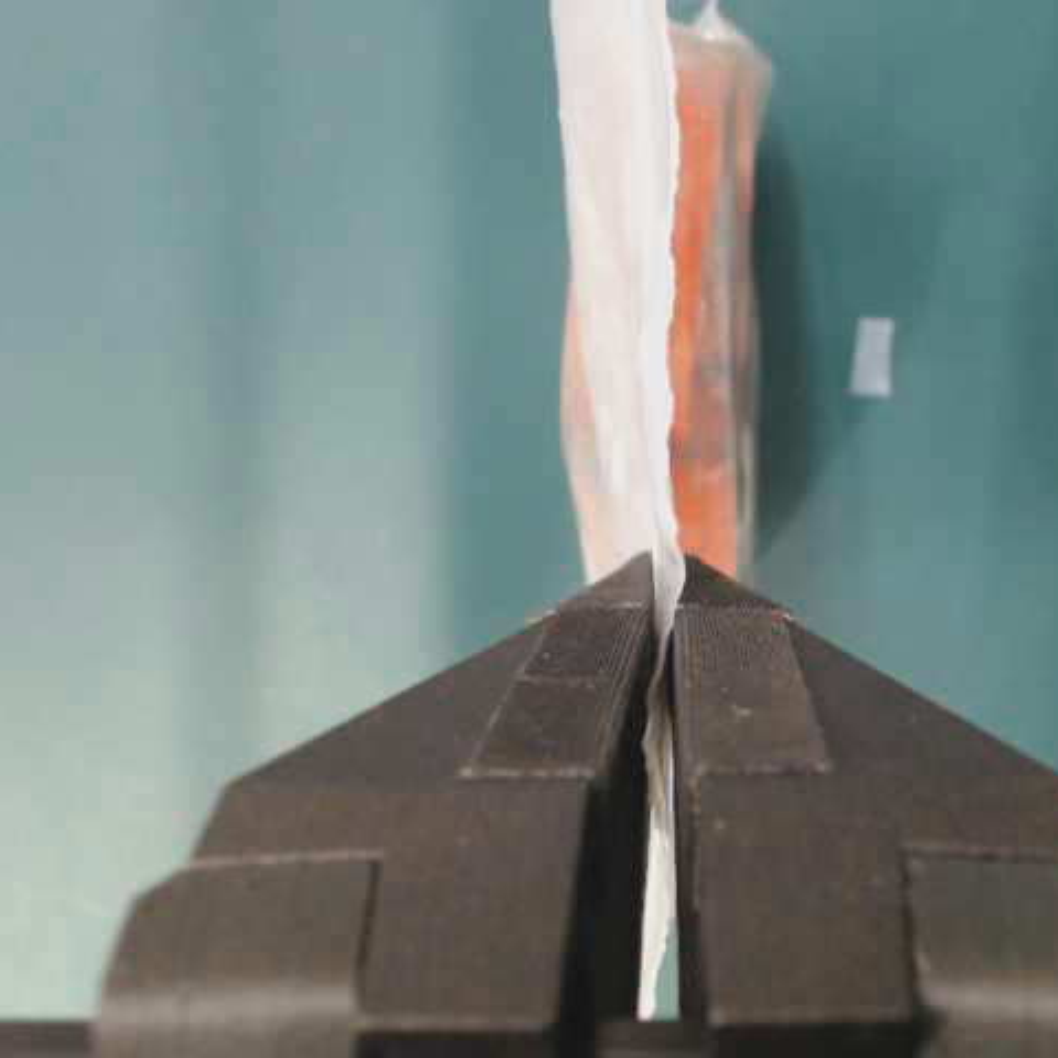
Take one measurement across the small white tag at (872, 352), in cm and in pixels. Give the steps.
Actual span ≈ 1.8 cm
Edge pixels: (869, 394), (876, 317)
Span in the image = √((876 − 869)² + (394 − 317)²) = 77 px
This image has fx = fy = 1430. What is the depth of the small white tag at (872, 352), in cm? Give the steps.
Distance = focal length × actual span / span in the image = 1430 × 1.8 / 77 = 33.4 cm
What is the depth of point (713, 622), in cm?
12.1
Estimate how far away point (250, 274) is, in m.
0.327
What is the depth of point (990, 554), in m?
0.352
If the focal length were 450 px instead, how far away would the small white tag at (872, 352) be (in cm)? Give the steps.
Distance = focal length × actual span / span in the image = 450 × 1.8 / 77 = 10.5 cm
